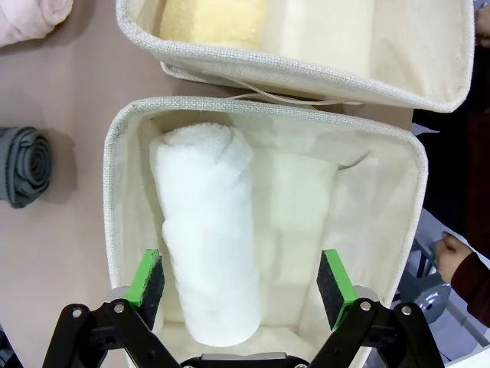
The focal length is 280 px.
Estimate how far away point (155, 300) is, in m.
0.11
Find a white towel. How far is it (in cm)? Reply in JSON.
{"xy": [207, 245], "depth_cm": 21.1}
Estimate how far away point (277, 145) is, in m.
0.27
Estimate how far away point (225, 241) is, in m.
0.21
